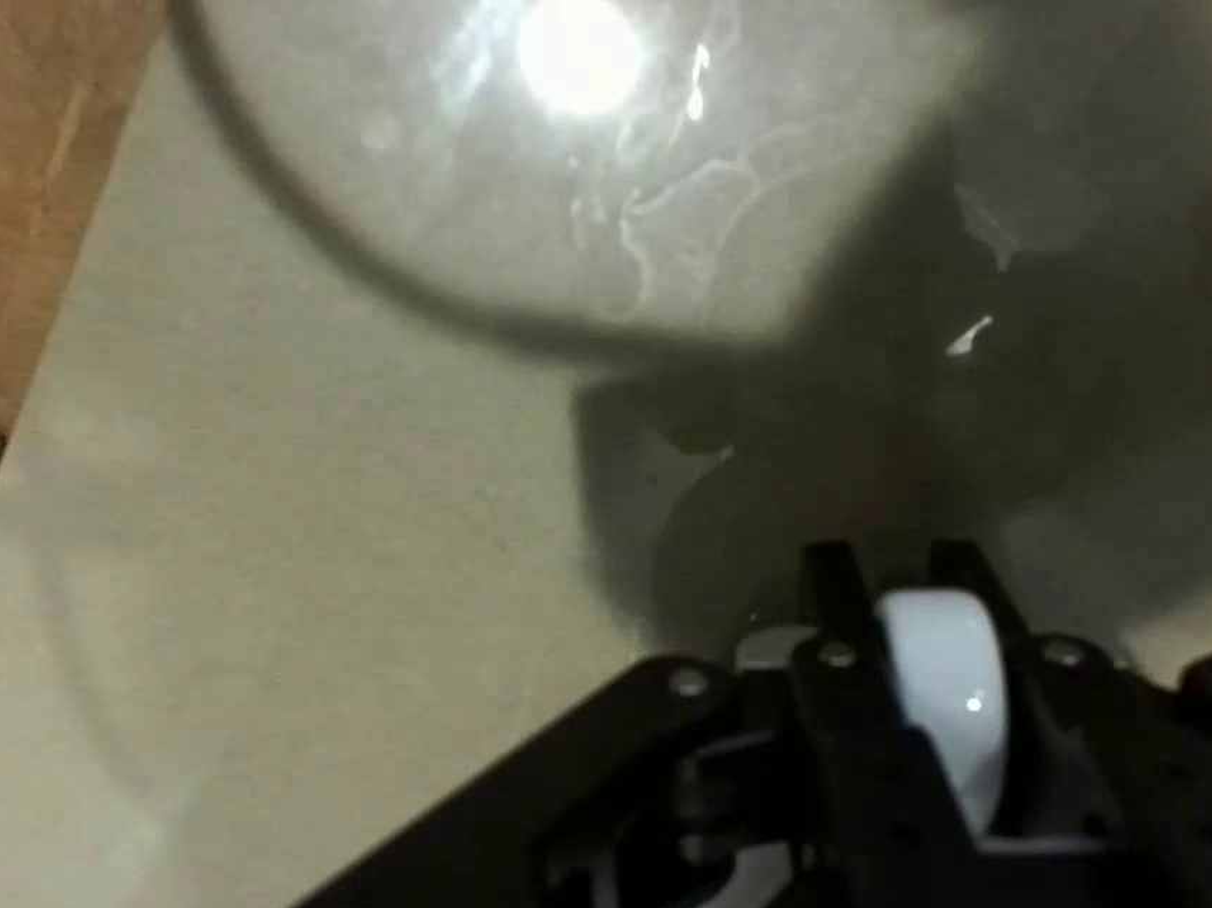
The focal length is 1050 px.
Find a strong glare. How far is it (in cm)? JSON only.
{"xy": [579, 44], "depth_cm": 14.2}
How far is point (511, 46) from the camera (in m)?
0.142
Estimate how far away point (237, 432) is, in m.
0.170
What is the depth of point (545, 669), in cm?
19.2
